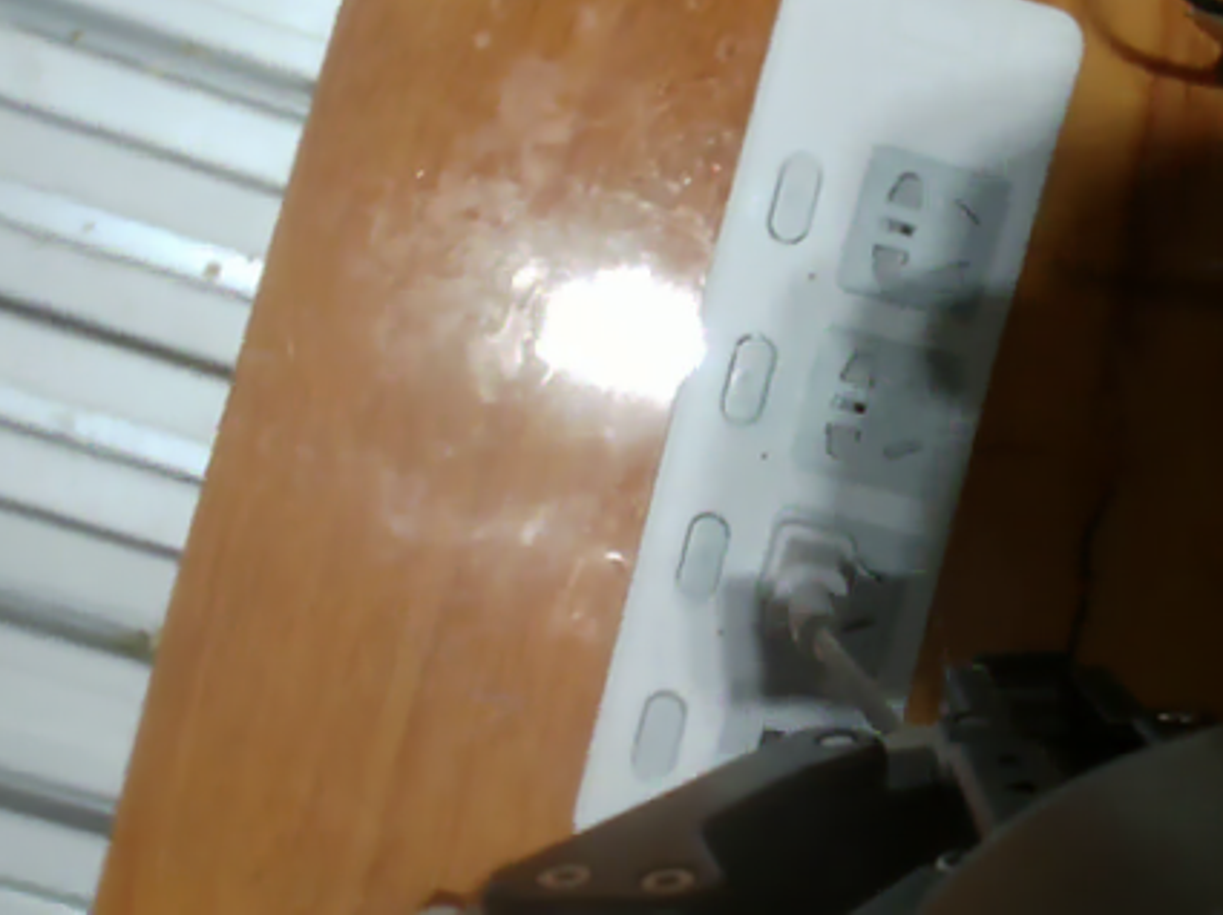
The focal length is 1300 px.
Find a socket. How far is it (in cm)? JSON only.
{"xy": [847, 312], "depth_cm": 29.7}
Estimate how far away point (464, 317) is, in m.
0.324
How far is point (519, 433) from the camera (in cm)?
32.7
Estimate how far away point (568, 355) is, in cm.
32.6
